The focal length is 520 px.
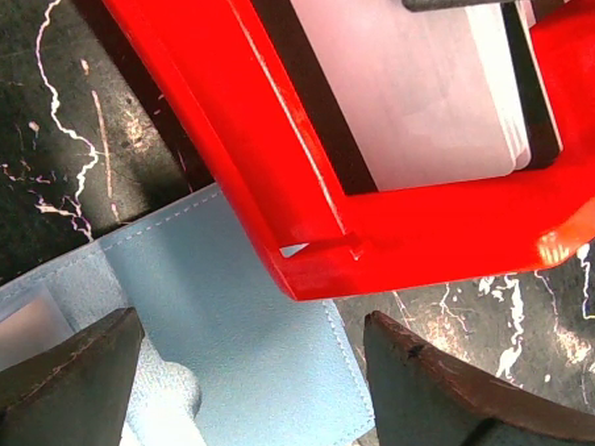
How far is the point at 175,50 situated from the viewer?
0.107m

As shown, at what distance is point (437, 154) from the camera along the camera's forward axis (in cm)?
12.0

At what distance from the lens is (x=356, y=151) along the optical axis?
12.7 centimetres

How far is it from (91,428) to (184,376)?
0.053 meters

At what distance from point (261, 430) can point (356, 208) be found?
0.290 ft

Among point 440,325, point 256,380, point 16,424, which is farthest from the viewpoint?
point 440,325

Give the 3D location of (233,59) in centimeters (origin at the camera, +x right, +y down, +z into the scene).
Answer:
(-1.3, -3.3, 10.4)

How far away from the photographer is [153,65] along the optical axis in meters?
0.111

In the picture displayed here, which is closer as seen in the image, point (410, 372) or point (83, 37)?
point (410, 372)

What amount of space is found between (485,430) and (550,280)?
17.4 cm

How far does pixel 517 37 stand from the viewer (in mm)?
102

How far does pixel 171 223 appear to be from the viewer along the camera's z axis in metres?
0.145

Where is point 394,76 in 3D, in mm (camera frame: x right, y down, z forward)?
(20, -30, 110)

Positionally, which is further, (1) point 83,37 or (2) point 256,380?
(2) point 256,380

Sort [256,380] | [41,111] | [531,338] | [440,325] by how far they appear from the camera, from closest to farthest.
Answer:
[41,111] → [256,380] → [440,325] → [531,338]

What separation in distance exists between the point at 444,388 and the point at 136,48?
0.304ft

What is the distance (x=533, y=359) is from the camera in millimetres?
233

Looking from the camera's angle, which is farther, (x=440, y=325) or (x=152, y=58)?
(x=440, y=325)

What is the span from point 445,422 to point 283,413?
95 millimetres

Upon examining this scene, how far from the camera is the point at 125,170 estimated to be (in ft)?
0.460

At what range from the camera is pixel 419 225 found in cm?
11.8

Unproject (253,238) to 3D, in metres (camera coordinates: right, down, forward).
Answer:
(-0.011, 0.004, 0.131)

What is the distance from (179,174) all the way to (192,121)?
0.034m
